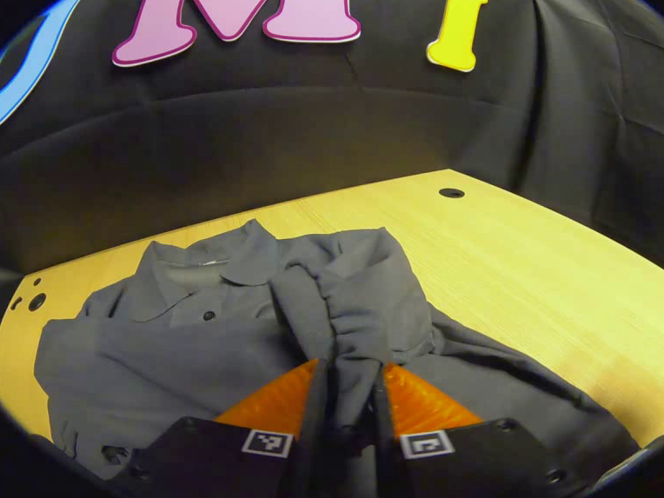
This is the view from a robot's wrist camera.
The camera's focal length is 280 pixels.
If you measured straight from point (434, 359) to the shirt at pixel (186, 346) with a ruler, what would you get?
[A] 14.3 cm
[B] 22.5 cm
[B] 22.5 cm
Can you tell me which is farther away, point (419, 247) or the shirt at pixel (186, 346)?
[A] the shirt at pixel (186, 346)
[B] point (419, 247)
[B] point (419, 247)
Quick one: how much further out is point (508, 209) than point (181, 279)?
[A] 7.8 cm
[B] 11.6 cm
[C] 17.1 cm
[B] 11.6 cm
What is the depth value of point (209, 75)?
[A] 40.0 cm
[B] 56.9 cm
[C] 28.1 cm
[C] 28.1 cm
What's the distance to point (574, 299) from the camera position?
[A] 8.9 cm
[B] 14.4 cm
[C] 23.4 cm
[C] 23.4 cm
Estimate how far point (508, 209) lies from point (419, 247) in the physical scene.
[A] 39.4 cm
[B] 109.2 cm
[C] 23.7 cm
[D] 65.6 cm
[C] 23.7 cm
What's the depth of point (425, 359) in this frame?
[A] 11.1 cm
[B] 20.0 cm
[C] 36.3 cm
[B] 20.0 cm
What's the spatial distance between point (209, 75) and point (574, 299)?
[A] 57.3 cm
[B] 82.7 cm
[A] 57.3 cm
